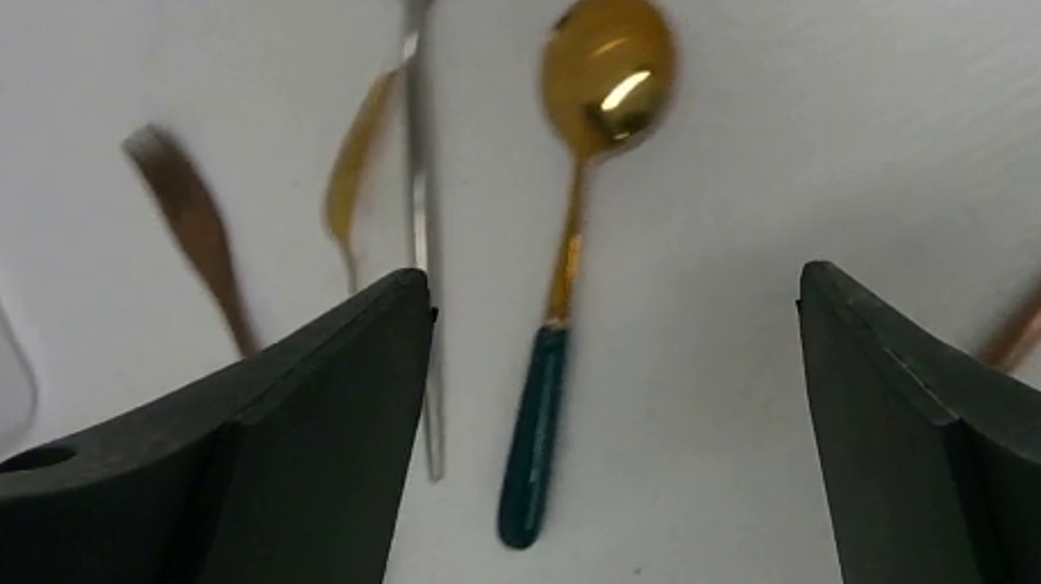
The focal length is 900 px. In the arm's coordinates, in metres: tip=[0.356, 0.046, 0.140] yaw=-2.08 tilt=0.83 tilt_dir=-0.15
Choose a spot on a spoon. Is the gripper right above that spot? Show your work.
Spoon: at (608, 71)
Going straight down, the gripper lands at: (775, 193)
Offset right in the image ≈ -0.048 m
Offset up in the image ≈ 0.035 m
Image right, in the arm's axes = (cos(yaw), sin(yaw)) = (cos(-2.08), sin(-2.08)) = (-0.487, -0.873)
Image up, in the arm's axes = (-sin(yaw), cos(yaw)) = (0.873, -0.487)
Move = offset right × image right + offset up × image up = -0.048 × (-0.487, -0.873) + 0.035 × (0.873, -0.487) = (0.054, 0.025) m
Target = tip + move = (0.356, 0.046) + (0.054, 0.025) = (0.410, 0.071) m
Distance to move = √(0.054² + 0.025²) = 0.060 m
Lined up (within 0.02 m)? 0.060 ≥ 0.02, so no
